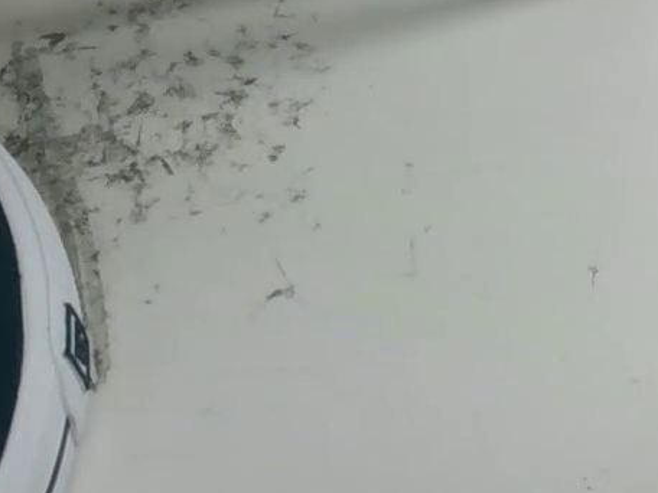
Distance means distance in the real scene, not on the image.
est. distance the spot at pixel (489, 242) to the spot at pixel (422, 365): 4 cm
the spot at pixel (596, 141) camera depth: 34 cm
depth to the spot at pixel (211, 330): 32 cm
